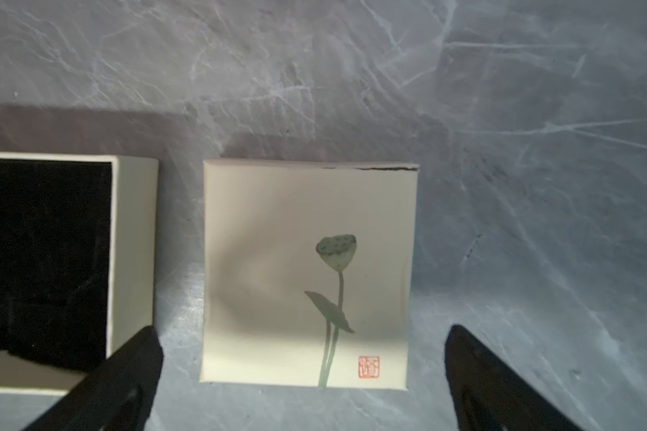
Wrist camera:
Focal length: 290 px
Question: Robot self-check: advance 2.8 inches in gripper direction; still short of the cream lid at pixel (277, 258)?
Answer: No

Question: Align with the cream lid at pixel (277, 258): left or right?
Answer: Left, judging by the image.

